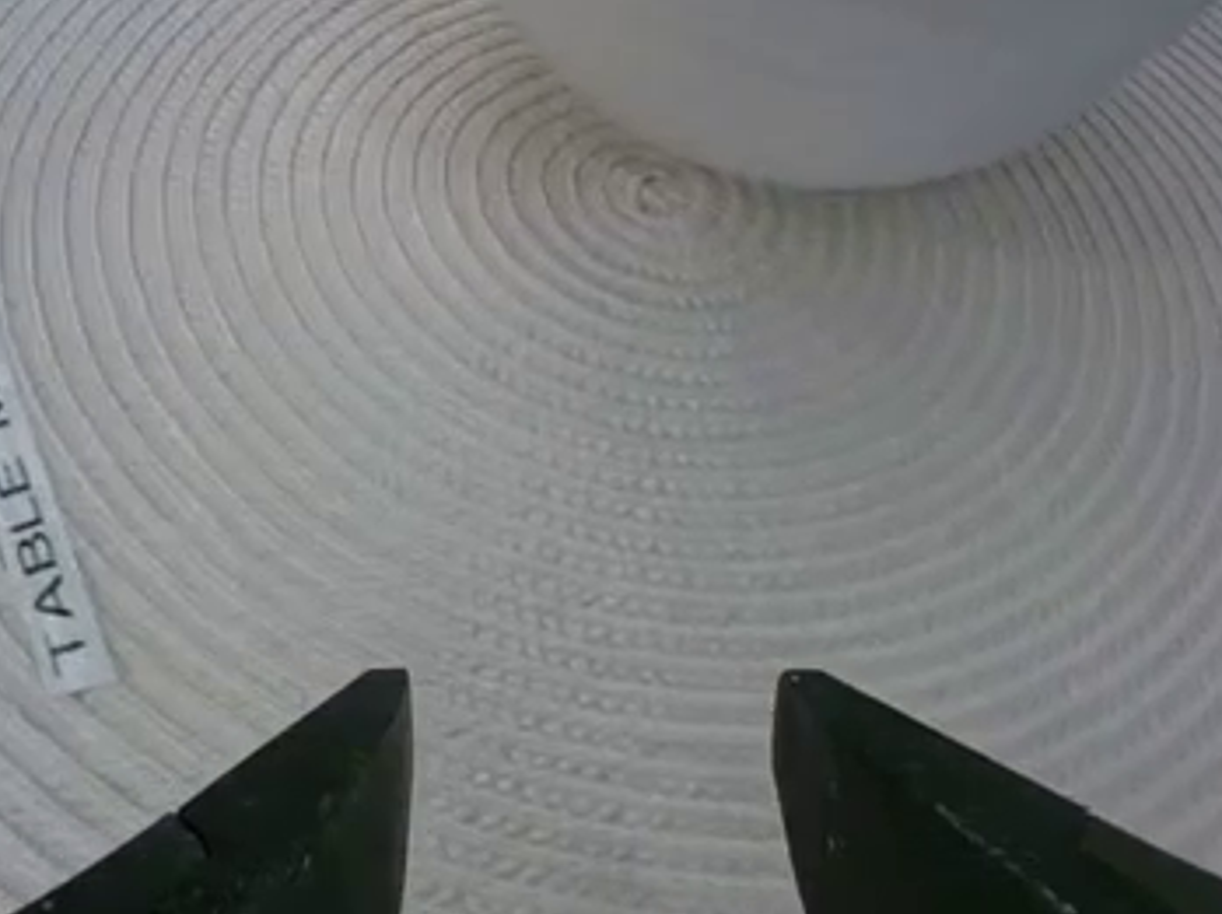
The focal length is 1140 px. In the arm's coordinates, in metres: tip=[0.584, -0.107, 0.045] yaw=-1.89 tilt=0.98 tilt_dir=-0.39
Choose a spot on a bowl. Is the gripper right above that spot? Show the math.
Bowl: at (870, 5)
Where the gripper would land: (543, 863)
Gap right in the picture ≈ 0.038 m
Gap up in the picture ≈ 0.094 m
Picture right, in the arm's axes = (cos(yaw), sin(yaw)) = (cos(-1.89), sin(-1.89)) = (-0.314, -0.949)
Picture up, in the arm's axes = (-sin(yaw), cos(yaw)) = (0.949, -0.314)
Move = gap right × picture right + gap up × picture up = 0.038 × (-0.314, -0.949) + 0.094 × (0.949, -0.314) = (0.077, -0.066) m
Target = tip + move = (0.584, -0.107) + (0.077, -0.066) = (0.661, -0.173) m
Distance to move = √(0.077² + (-0.066)²) = 0.101 m
Lined up (within 0.02 m)? 0.101 ≥ 0.02, so no
